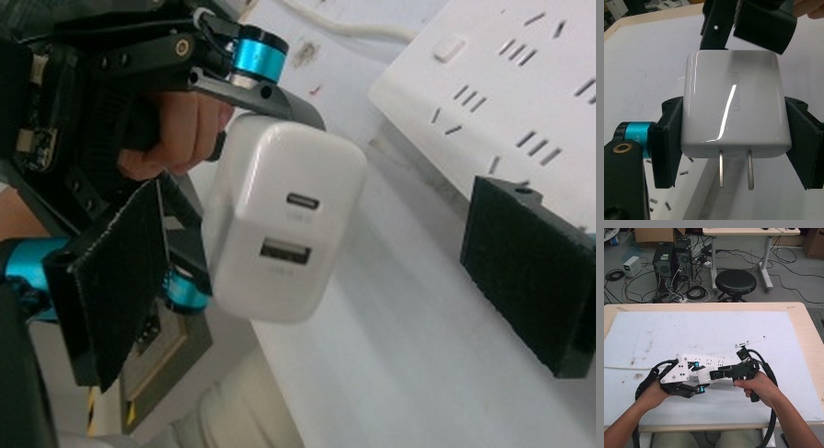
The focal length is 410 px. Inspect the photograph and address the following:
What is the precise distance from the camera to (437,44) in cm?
20.9

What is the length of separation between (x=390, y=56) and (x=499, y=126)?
0.437 feet

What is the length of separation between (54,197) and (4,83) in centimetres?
4.4

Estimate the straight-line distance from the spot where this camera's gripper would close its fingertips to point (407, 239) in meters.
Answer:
0.114

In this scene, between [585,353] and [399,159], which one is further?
[399,159]

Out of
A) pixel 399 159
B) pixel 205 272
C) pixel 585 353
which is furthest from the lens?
pixel 399 159

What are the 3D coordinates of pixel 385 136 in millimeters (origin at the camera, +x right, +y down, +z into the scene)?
(53, -54, 253)

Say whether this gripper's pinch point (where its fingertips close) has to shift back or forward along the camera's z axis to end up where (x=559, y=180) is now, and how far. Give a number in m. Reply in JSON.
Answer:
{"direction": "forward", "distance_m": 0.032}

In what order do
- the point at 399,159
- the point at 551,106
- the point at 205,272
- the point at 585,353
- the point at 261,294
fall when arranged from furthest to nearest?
the point at 399,159, the point at 551,106, the point at 205,272, the point at 261,294, the point at 585,353

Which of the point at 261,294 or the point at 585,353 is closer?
the point at 585,353

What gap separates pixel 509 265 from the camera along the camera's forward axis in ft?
0.309

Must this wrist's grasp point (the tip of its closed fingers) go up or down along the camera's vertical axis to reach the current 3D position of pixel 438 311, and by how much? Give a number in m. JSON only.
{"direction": "down", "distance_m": 0.033}

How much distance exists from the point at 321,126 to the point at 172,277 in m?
0.071

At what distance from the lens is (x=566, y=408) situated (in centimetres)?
14.3

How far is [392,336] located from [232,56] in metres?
0.145

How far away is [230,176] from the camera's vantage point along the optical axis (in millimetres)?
103

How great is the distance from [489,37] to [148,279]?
18.2 centimetres

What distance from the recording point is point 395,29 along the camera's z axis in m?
0.265

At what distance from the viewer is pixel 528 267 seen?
87 mm

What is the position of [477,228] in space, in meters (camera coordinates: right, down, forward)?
(0.046, 0.001, 0.106)

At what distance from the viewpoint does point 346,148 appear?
9.3 cm

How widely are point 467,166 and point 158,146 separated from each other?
0.468ft

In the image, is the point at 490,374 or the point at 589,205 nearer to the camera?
the point at 589,205

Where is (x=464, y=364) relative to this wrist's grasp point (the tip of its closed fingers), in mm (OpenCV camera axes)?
(65, 52, 58)

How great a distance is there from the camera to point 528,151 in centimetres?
15.6

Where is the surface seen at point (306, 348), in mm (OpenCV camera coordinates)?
(5, 71, 234)

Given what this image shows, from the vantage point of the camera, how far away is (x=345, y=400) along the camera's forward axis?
20.3cm
